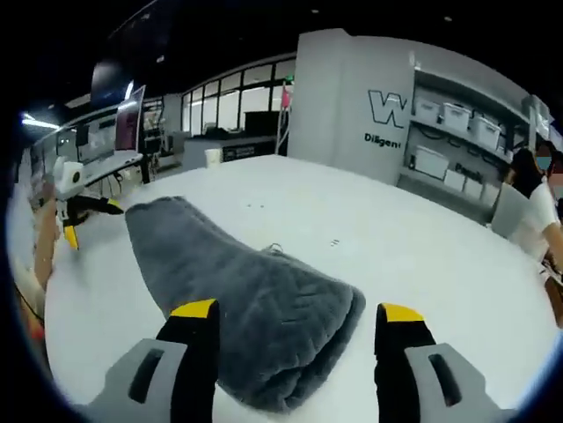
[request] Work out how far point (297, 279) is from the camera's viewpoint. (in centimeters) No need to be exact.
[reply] about 20 centimeters
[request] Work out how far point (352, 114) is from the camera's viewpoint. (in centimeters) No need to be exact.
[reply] about 214 centimeters
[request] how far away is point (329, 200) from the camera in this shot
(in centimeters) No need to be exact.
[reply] about 53 centimeters
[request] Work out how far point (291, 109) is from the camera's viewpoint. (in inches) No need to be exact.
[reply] about 95 inches
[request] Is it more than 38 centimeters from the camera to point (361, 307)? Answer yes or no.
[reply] no
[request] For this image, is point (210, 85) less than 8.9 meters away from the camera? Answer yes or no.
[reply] yes
